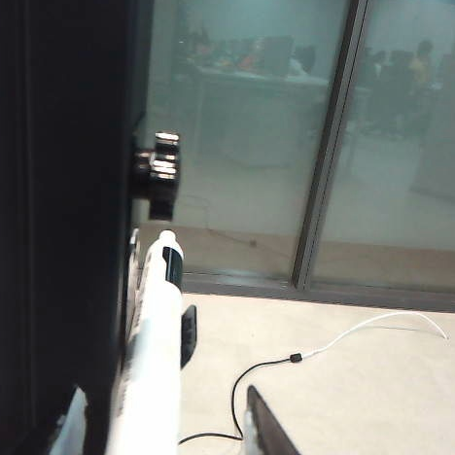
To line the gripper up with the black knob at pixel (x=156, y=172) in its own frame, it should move 0.1 in left and 1.5 in up.
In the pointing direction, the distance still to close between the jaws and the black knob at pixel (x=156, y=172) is 1.2 in.
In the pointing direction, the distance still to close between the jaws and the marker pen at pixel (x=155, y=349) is 0.7 in.
